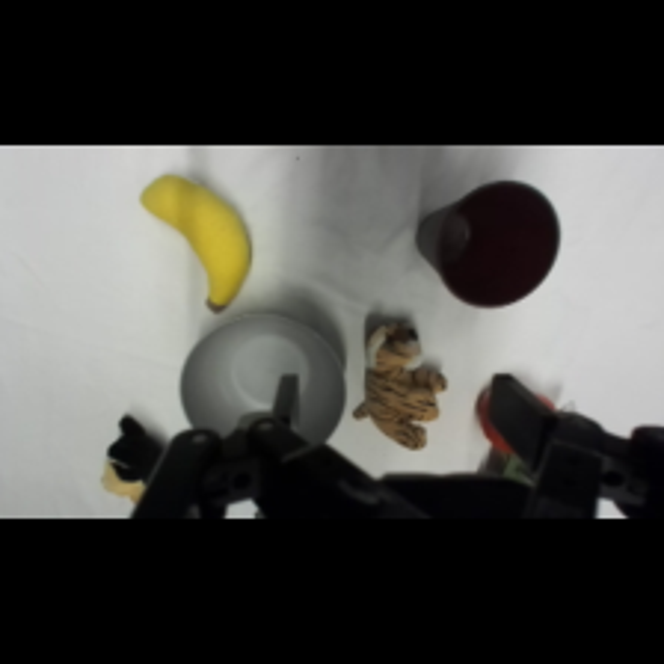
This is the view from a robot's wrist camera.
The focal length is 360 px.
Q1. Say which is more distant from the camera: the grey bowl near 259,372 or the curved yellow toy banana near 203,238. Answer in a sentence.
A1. The grey bowl is deeper.

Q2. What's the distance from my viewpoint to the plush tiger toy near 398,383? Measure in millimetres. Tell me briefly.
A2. About 390 millimeters from the camera.

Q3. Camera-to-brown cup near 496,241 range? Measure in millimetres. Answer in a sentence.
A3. That's 344 millimeters.

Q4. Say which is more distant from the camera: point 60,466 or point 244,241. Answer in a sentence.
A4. Point 60,466 is further.

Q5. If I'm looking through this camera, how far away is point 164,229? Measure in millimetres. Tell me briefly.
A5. About 387 millimeters.

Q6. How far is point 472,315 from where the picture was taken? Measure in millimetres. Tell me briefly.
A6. About 425 millimeters.

